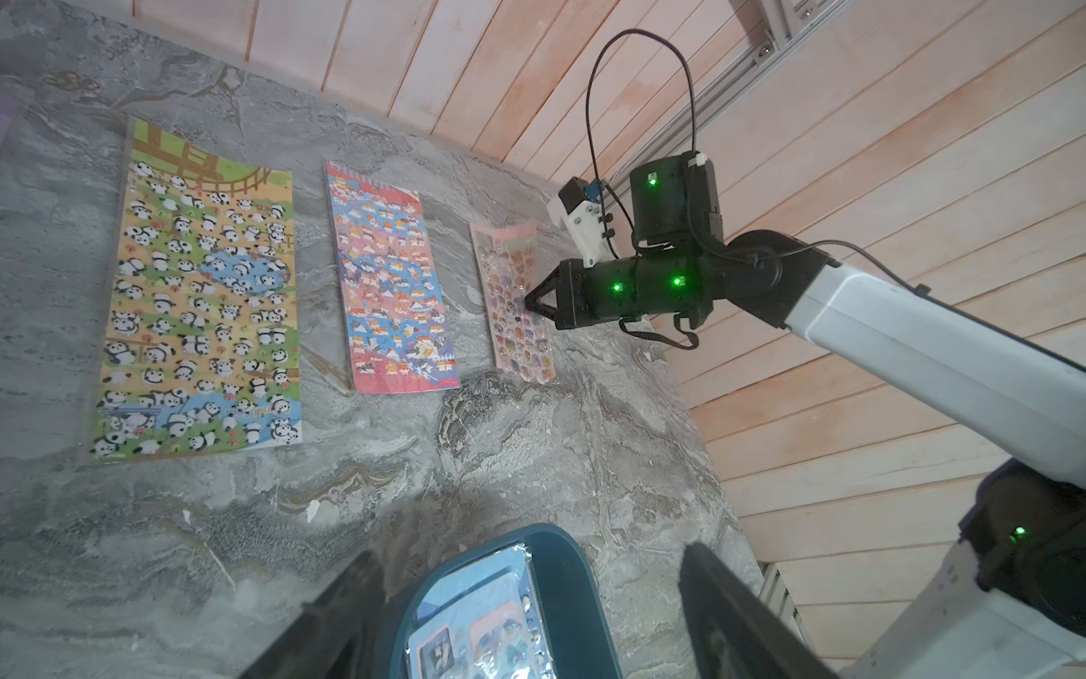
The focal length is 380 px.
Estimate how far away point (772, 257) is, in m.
0.28
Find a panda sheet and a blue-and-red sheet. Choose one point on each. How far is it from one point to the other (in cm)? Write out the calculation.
Panda sheet: at (199, 293), depth ≈ 25.3 cm
Blue-and-red sheet: at (389, 282), depth ≈ 35.6 cm
Gap across the image ≈ 9.1 cm
Depth gap = 35.6 − 25.3 = 10.3 cm
Straight-line distance = √(gap across the image² + depth gap²) = √(9.1² + 10.3²) = 13.7 cm
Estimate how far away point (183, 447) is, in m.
0.22
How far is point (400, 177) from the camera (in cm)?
42.1
